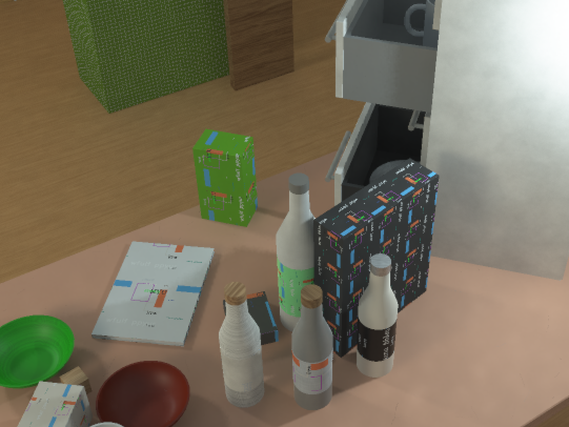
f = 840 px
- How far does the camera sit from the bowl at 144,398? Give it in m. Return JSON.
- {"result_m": 1.32}
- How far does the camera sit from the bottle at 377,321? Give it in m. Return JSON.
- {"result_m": 1.25}
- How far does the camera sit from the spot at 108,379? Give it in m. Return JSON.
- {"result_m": 1.31}
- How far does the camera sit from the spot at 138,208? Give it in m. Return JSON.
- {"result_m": 2.86}
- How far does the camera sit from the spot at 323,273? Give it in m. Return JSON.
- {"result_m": 1.29}
